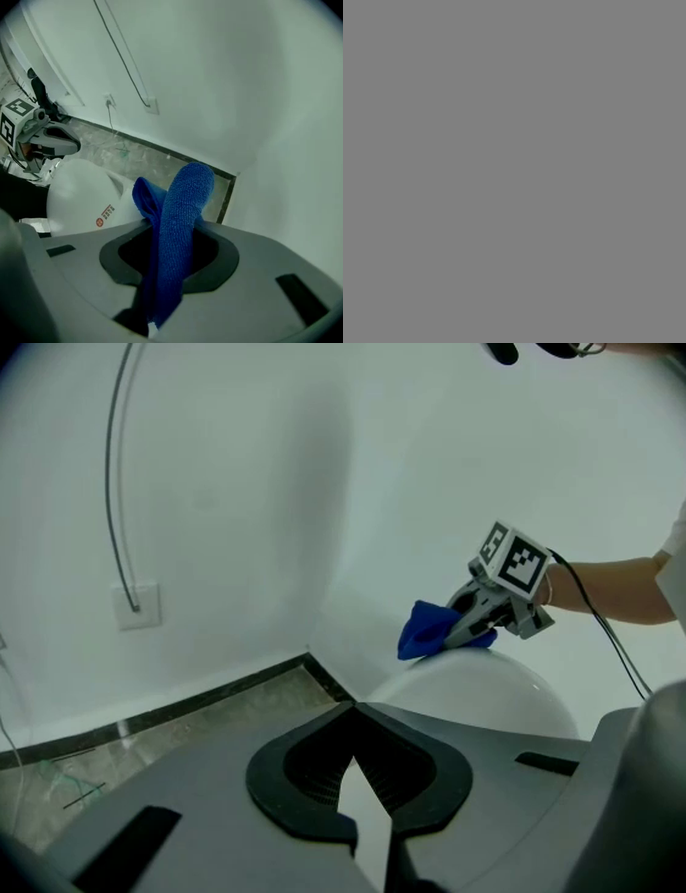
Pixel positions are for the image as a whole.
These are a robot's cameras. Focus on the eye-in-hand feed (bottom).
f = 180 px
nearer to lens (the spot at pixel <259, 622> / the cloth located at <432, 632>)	cloth located at <432, 632>
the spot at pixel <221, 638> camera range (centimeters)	44
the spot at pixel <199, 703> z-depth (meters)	0.47
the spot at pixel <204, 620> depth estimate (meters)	0.37
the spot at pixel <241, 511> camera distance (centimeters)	29
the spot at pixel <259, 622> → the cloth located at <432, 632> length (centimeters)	46
